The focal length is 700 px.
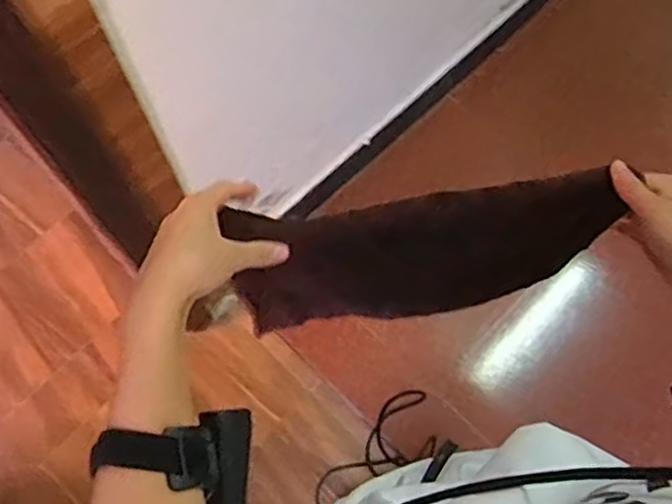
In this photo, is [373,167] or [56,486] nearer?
[56,486]

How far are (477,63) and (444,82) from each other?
88 mm

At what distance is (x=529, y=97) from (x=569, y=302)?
51.3 centimetres

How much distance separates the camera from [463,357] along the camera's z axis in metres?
1.43

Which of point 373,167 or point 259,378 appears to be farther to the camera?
point 373,167

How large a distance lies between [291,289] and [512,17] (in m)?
1.22

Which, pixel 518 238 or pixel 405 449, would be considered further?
pixel 405 449

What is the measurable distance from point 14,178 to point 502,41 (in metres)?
1.15

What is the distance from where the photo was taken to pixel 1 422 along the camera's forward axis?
1.38m

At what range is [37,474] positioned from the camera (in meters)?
1.35

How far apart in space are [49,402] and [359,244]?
1085 millimetres

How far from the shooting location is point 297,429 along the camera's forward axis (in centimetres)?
138.9

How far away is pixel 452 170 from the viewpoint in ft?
5.36

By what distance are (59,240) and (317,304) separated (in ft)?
3.48

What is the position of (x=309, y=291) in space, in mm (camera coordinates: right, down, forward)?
(-23, 34, 603)

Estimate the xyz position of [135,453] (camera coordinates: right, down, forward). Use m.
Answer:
(-0.114, 0.115, 0.396)

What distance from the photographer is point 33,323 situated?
4.803 ft

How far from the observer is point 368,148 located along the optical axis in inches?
60.37

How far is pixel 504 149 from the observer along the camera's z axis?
1642mm

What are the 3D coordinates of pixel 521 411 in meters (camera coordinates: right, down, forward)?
(0.378, 0.324, 1.420)

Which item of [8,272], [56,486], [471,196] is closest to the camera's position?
[471,196]

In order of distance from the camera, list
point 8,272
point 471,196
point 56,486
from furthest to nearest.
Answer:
point 8,272 → point 56,486 → point 471,196

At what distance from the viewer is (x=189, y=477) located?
0.40 meters
